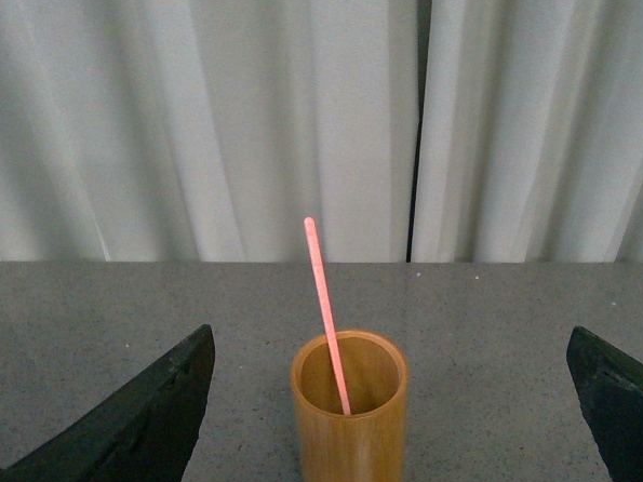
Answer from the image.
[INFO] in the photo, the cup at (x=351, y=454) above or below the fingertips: below
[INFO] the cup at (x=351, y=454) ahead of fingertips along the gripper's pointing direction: 9.2 cm
